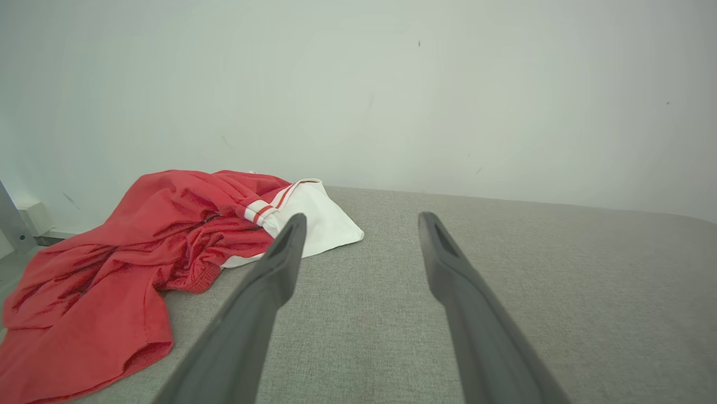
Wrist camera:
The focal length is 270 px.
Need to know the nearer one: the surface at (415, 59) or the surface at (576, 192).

The surface at (415, 59)

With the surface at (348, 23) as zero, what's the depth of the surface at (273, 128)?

9.4 cm

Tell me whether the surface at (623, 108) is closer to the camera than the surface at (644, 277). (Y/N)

N

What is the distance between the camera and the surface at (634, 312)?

25.9 cm

